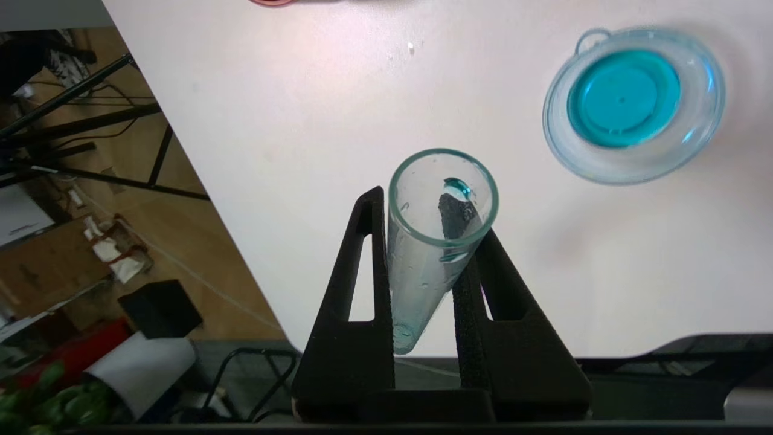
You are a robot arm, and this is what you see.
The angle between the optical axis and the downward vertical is 36 degrees.
